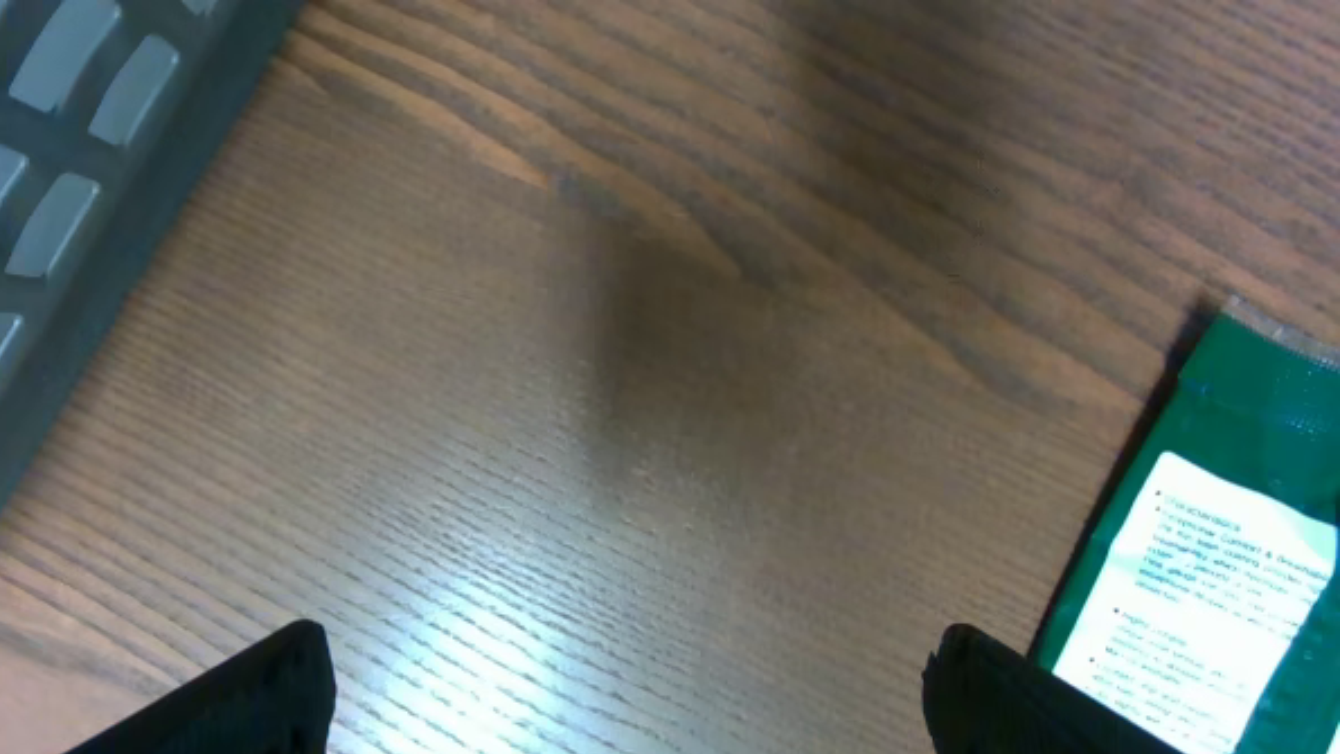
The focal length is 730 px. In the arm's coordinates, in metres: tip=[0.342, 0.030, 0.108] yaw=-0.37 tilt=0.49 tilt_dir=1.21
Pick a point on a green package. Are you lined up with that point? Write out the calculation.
Green package: at (1192, 629)
Spot straight below the gripper: (624, 537)
Error right in the picture ~ 0.158 m
Error up in the picture ~ -0.022 m
Picture right, in the arm's axes = (cos(yaw), sin(yaw)) = (cos(-0.37), sin(-0.37)) = (0.932, -0.362)
Picture up, in the arm's axes = (-sin(yaw), cos(yaw)) = (0.362, 0.932)
Move = error right * picture right + error up * picture up = 0.158 * (0.932, -0.362) + (-0.022) * (0.362, 0.932) = (0.139, -0.078) m
New position = tip + move = (0.342, 0.030) + (0.139, -0.078) = (0.481, -0.048) m
Length of the move = sqrt(0.139**2 + (-0.078)**2) = 0.159 m
Lined up (within 0.02 m)? 0.159 >= 0.02, so no
